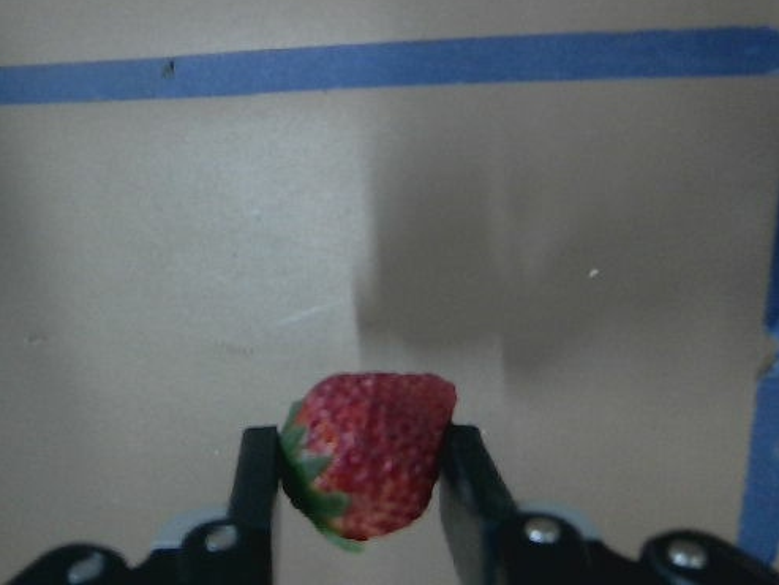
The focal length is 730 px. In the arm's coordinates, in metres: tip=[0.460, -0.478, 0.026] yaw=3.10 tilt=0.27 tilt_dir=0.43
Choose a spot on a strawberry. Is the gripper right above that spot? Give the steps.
Strawberry: at (362, 438)
Spot straight below the gripper: (359, 472)
Error right in the image ≈ 0.003 m
Error up in the image ≈ 0.017 m
Image right, in the arm's axes = (cos(yaw), sin(yaw)) = (cos(3.10), sin(3.10)) = (-0.999, 0.042)
Image up, in the arm's axes = (-sin(yaw), cos(yaw)) = (-0.042, -0.999)
Move = error right · image right + error up · image up = 0.003 · (-0.999, 0.042) + 0.017 · (-0.042, -0.999) = (-0.004, -0.017) m
New position = tip + move = (0.460, -0.478) + (-0.004, -0.017) = (0.456, -0.495) m
Distance to move = √((-0.004)² + (-0.017)²) = 0.017 m
Lined up (within 0.02 m)? 0.017 < 0.02, so yes
